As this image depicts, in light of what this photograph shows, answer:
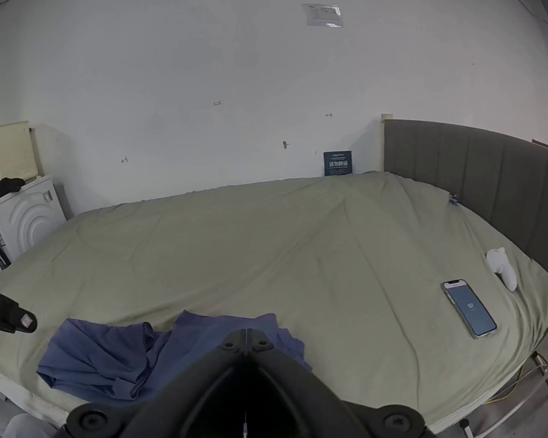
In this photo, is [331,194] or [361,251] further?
[331,194]

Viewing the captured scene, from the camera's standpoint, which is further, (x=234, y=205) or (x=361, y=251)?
(x=234, y=205)

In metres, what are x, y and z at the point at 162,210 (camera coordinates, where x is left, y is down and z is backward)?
(0.492, -0.042, -0.899)

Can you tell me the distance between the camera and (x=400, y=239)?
0.519 m

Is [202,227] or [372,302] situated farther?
[202,227]

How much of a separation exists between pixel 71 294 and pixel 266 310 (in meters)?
0.513

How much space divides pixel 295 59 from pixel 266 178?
2.324 feet

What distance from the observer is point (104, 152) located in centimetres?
109.2

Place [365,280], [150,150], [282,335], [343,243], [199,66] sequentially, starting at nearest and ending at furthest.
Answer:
1. [282,335]
2. [365,280]
3. [343,243]
4. [199,66]
5. [150,150]

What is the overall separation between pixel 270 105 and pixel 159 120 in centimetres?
62.7

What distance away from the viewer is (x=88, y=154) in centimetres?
107.7

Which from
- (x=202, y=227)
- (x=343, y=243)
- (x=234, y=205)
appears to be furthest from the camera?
(x=234, y=205)

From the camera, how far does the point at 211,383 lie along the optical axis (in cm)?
6.0

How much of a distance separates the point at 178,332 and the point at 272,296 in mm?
178

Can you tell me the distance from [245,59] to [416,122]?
2.963 feet

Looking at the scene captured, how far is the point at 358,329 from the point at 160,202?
41.58 inches

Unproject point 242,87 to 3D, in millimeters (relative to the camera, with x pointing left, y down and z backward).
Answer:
(149, -713, -1065)

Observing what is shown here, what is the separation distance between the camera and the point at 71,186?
3.711ft

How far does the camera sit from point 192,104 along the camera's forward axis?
1.067m

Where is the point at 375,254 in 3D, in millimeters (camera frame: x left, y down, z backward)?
(-236, 77, -478)

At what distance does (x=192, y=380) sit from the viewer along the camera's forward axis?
2.31 inches

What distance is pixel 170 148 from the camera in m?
1.145

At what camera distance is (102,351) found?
0.746 feet
